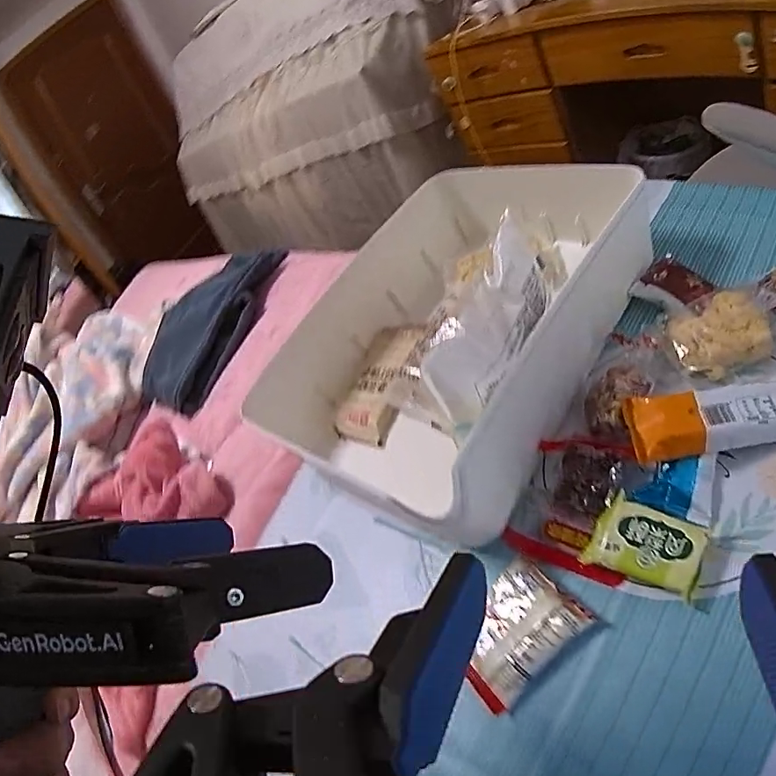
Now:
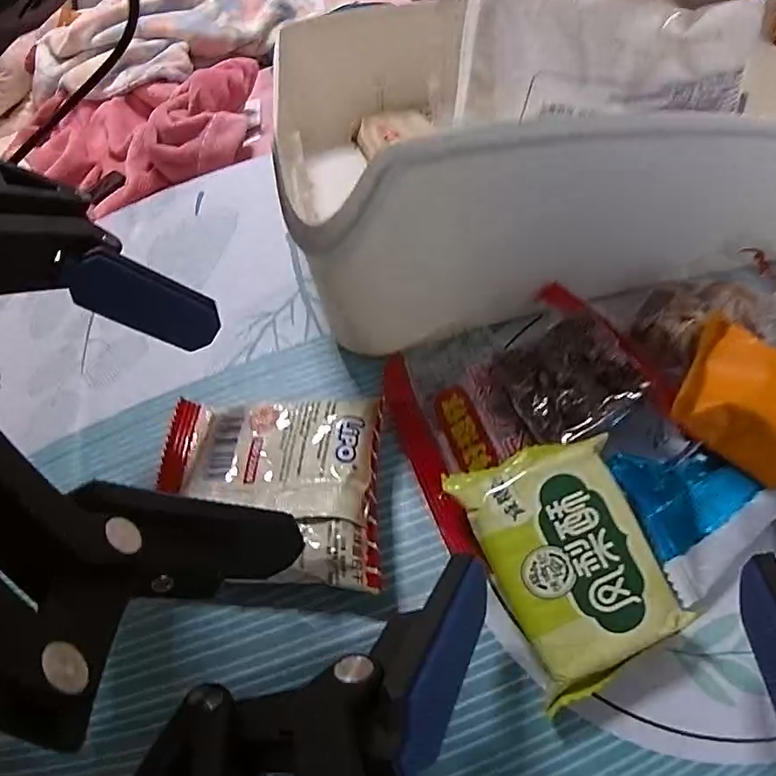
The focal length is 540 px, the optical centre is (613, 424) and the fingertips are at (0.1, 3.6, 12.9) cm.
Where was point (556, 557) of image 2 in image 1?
[645, 550]
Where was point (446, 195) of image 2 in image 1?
[484, 459]
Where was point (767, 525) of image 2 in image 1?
[715, 466]
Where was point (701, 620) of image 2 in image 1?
[717, 527]
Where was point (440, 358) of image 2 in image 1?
[528, 516]
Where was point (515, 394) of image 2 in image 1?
[573, 504]
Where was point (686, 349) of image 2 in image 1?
[622, 424]
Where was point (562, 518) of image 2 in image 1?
[635, 534]
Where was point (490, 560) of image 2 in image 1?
[623, 571]
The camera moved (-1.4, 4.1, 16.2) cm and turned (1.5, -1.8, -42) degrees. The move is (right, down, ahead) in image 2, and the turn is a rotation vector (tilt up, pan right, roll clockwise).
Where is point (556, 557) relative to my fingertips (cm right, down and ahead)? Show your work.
In image 1: (645, 550)
Lens distortion: small
Corrected for the turn = (645, 550) rotated by (-1.5, 1.8, 42) degrees = (563, 559)
Parallax in x = 563 - 556 = 7 px, too small to triangulate
Depth by eye ≈ 13.5 cm
Right of the camera = (x - centre x) · depth / focal length = (556 - 613) · 13.5 / 540 = -1.4 cm
Down from the camera = (y - centre y) · depth / focal length = (557 - 424) · 13.5 / 540 = 3.3 cm
Offset = (right, down, depth) - fingertips = (-1.4, 3.3, 13.5) - (0.1, 3.6, 12.9) = (-1.5, -0.3, 0.6) cm
Between the fingers? maybe
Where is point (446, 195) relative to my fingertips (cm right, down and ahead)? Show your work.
In image 1: (484, 459)
Lens distortion: too large to triangulate
Depth by eye ≈ 13.9 cm
Right of the camera ≈ -4.7 cm
Down from the camera ≈ -6.5 cm
Offset = (right, down, depth) - fingertips = (-4.7, -6.5, 13.9) - (0.1, 3.6, 12.9) = (-4.8, -10.1, 1.0) cm
Between the fingers? no
